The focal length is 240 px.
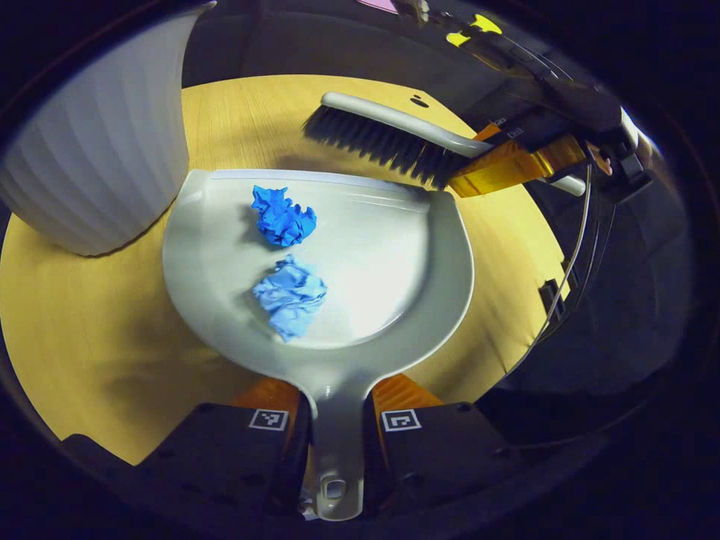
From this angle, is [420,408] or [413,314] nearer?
[420,408]

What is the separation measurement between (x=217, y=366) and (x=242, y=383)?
0.068 ft

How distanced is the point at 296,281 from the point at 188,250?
2.78 inches

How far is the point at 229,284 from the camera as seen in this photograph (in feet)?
0.414

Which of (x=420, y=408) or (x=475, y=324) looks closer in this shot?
(x=420, y=408)

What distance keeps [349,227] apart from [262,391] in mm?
118

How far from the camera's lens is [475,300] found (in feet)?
0.667

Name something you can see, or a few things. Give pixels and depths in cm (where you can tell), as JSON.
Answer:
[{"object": "broom", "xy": [394, 130], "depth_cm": 12.8}, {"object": "yellow wooden desktop", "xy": [86, 329]}, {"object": "white ribbed garbage bin", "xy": [102, 157]}, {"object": "grey dustpan", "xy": [379, 247], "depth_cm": 15.4}]

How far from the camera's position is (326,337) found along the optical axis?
13.3 cm

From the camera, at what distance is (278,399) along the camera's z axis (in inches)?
3.40

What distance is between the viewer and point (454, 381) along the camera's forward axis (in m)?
0.174

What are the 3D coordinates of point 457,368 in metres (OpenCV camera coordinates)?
(0.087, 0.095, 0.179)

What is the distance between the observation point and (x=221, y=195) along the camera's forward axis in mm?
130

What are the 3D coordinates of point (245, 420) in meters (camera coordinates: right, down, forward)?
(-0.039, 0.061, 0.062)

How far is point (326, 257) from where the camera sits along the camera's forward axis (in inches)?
5.70

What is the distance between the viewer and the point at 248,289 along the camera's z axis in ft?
0.426

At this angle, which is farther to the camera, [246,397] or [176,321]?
[176,321]

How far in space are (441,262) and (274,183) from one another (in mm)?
124
